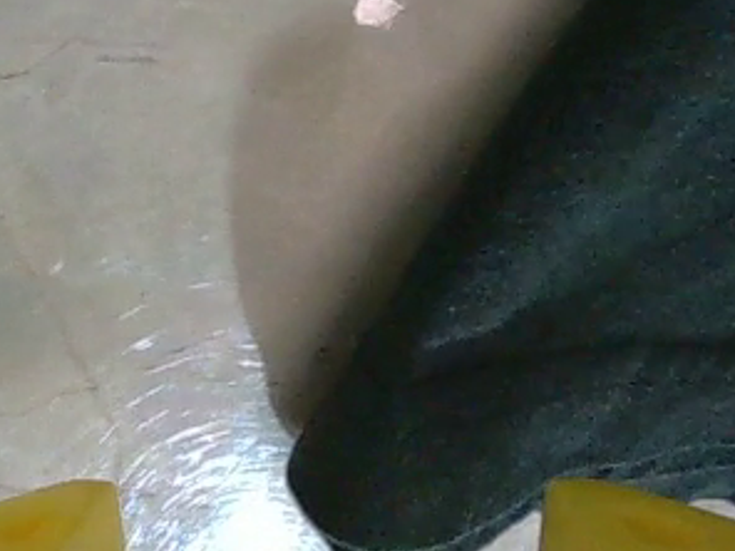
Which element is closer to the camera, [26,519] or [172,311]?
[26,519]

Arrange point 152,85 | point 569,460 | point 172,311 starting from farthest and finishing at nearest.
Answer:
point 569,460, point 172,311, point 152,85

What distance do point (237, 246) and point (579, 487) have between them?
0.040 m

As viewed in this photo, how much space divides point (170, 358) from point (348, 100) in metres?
0.039

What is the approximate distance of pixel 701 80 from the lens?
98 mm

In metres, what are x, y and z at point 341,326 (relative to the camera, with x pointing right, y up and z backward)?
(-0.003, -0.006, -0.119)

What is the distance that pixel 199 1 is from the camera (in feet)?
0.251

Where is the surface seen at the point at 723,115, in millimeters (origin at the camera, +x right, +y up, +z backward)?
(39, 17, -106)

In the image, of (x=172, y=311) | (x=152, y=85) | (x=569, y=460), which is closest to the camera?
(x=152, y=85)

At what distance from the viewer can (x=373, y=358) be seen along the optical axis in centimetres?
12.0

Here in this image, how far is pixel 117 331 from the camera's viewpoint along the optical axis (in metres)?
0.104

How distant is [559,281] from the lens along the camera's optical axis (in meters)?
0.118

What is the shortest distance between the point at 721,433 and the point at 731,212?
0.170 ft

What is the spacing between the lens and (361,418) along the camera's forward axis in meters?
0.123

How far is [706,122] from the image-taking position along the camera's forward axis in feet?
0.346

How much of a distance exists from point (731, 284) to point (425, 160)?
2.19 inches

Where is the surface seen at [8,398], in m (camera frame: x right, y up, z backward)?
(-0.039, -0.013, -0.106)

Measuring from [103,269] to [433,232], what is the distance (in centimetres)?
3.7

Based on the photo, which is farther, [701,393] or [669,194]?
[701,393]

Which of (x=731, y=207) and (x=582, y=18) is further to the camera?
(x=731, y=207)

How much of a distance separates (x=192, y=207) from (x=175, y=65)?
0.018m

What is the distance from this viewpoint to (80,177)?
0.086 meters

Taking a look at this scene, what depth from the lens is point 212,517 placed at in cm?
14.2
